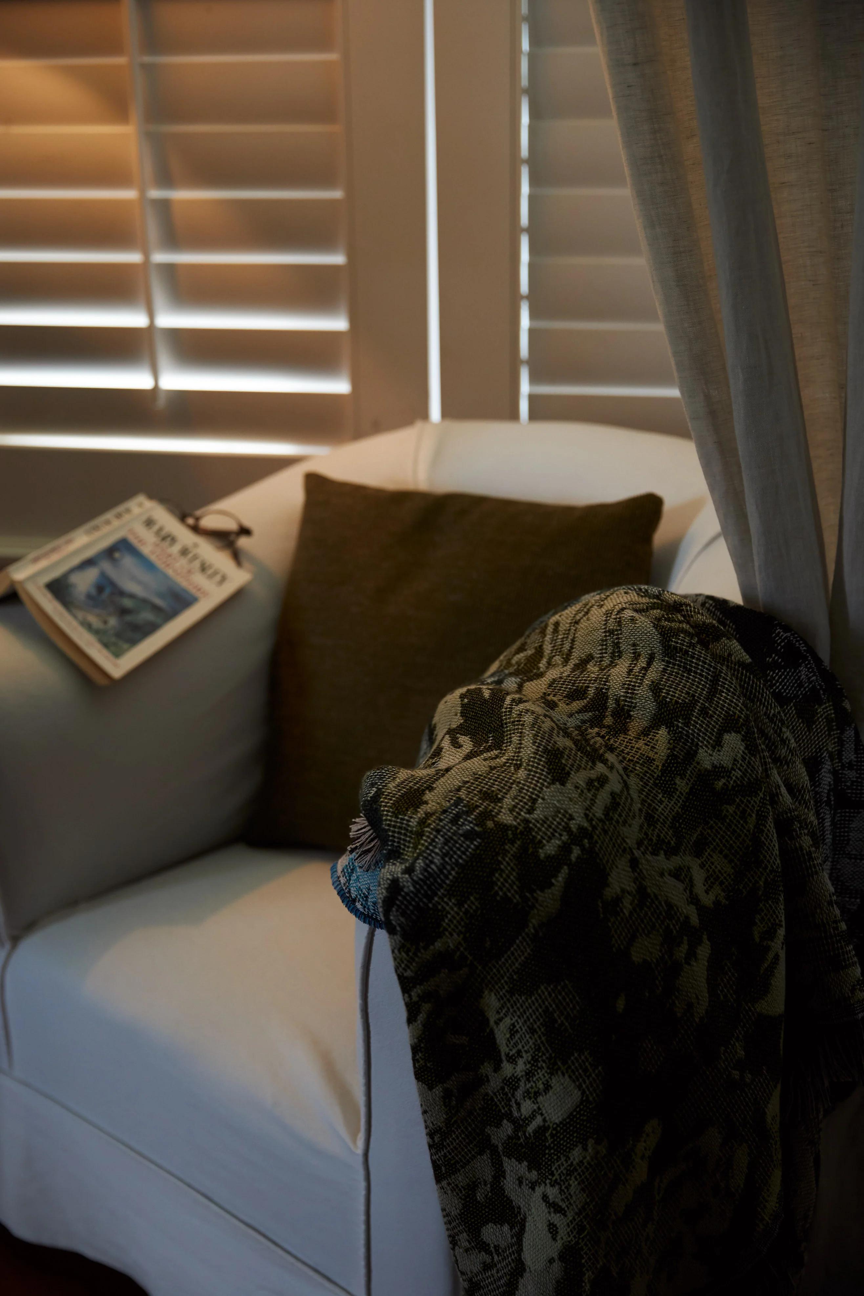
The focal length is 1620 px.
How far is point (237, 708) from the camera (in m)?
2.035
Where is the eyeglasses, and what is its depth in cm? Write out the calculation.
Location: (215, 528)
Opposite edges: (163, 502), (241, 539)
Size in the image = sqrt((241 - 163)^2 + (539 - 502)^2) = 86 px
True size ≈ 11.3 cm
Distance = focal length * true size / size in the image = 1620 * 11.3 / 86 = 212.9 cm
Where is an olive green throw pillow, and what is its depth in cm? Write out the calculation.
Location: (411, 625)
Opposite edges: (247, 835), (656, 497)
Size in the image = sqrt((656 - 247)^2 + (835 - 497)^2) = 531 px
True size ≈ 64.9 cm
Distance = focal length * true size / size in the image = 1620 * 64.9 / 531 = 198.0 cm
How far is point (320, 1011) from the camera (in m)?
1.683
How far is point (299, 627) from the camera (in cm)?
203.0
